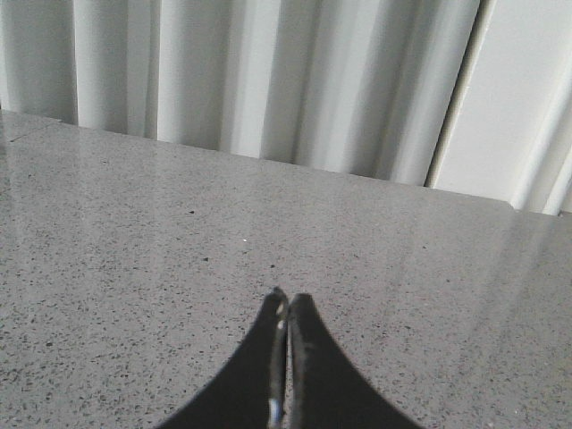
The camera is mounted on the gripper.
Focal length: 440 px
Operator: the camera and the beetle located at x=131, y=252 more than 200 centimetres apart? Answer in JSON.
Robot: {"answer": null}
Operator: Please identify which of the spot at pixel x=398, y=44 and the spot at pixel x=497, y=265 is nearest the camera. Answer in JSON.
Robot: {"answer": "spot at pixel x=497, y=265"}
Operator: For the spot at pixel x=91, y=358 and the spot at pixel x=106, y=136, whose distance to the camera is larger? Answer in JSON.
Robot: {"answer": "spot at pixel x=106, y=136"}
